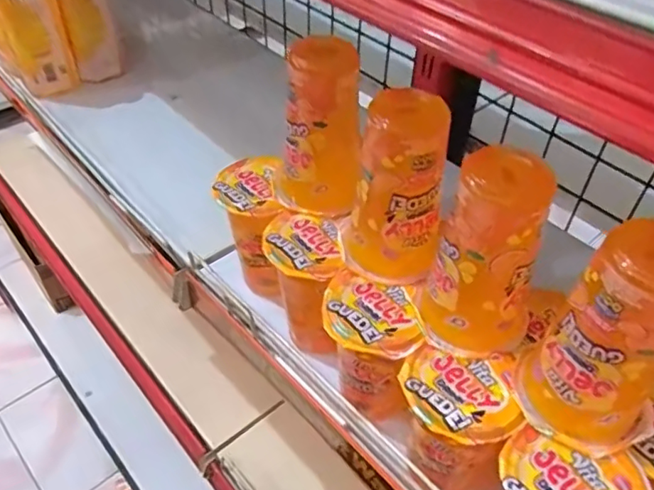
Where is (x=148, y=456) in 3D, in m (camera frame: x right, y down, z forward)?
(-0.347, 0.413, 1.076)

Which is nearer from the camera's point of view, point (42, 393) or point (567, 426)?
point (567, 426)

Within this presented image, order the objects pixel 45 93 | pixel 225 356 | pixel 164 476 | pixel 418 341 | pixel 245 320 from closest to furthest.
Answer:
1. pixel 418 341
2. pixel 245 320
3. pixel 45 93
4. pixel 225 356
5. pixel 164 476

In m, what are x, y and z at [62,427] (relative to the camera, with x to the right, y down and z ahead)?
(-0.579, 0.402, 1.222)

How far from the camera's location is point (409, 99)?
0.30 meters

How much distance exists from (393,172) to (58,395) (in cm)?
121.7

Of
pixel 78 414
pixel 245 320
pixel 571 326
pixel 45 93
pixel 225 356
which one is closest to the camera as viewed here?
pixel 571 326

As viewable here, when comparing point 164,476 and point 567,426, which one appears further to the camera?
point 164,476

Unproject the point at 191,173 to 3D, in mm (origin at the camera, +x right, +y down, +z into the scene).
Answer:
(-183, -97, 761)

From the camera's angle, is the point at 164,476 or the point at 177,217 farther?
the point at 164,476

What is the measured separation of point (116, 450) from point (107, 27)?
0.79 metres

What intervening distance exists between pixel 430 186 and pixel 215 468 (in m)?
0.58

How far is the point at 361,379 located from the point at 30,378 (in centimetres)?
119.1

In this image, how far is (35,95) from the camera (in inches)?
27.25

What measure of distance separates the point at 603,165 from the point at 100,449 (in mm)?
1112

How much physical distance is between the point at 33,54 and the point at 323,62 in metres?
0.48

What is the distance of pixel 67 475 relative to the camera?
1.15 meters

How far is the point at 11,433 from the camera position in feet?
4.02

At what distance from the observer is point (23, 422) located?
4.059ft

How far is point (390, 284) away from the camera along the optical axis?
0.36m

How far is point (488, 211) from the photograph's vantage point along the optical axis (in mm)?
259

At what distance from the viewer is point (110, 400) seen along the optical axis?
1.14 meters

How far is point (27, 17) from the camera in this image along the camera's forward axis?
1.987 ft
